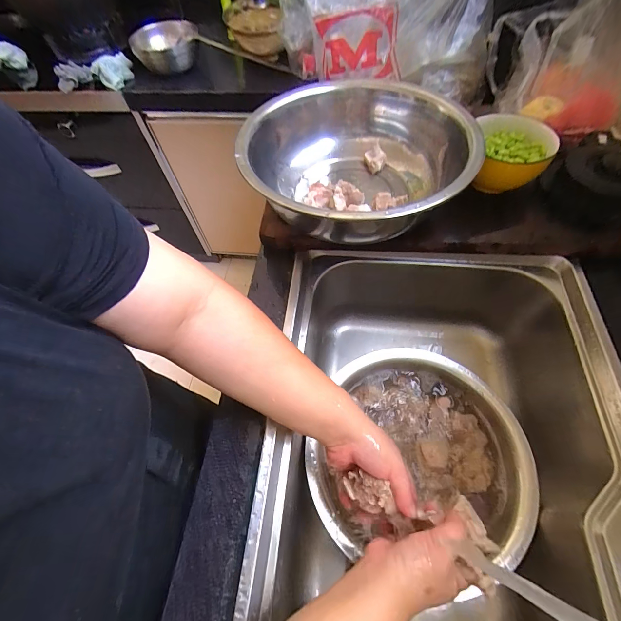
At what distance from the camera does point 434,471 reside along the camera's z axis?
0.448 m

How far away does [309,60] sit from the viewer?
74.1 centimetres

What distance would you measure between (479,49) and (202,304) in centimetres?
71.6

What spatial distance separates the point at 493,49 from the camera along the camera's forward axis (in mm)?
599

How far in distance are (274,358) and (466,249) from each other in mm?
356

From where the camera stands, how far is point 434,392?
0.502 m

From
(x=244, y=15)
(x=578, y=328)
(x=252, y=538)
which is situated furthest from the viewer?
(x=244, y=15)

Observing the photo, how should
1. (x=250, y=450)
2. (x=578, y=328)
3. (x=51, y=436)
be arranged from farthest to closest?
(x=578, y=328), (x=250, y=450), (x=51, y=436)

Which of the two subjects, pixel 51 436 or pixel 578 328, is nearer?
pixel 51 436

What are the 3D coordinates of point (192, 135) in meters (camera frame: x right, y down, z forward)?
(-0.369, -0.545, 0.974)

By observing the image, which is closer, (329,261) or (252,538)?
(252,538)

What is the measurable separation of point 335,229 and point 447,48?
43.6 centimetres

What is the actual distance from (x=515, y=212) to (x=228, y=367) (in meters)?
0.495

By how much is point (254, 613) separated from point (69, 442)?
0.266 metres

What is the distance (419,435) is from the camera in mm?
478

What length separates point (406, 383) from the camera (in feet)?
1.695

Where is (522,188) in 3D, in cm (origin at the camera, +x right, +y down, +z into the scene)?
(33.7, -19.3, 49.6)

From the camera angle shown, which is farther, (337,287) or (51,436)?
(337,287)

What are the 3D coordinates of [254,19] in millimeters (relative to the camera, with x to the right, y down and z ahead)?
(-152, -791, 849)

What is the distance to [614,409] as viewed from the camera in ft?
1.227

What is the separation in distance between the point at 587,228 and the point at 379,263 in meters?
0.296

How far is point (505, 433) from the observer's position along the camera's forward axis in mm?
453

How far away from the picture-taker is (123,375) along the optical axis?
0.227m
